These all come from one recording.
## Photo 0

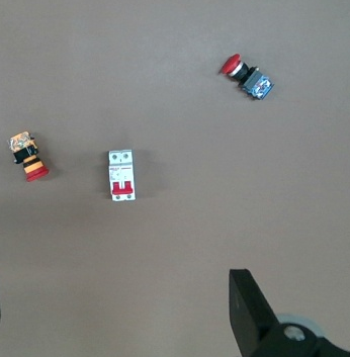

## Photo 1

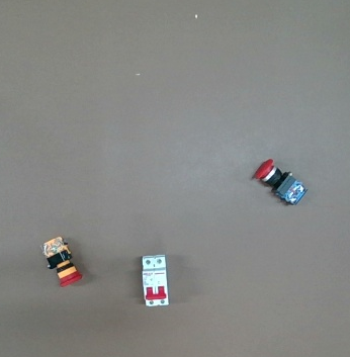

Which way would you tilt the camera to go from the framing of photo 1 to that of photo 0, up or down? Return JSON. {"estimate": "down"}
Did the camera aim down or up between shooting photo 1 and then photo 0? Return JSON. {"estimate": "down"}
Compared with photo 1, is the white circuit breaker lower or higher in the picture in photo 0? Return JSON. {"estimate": "higher"}
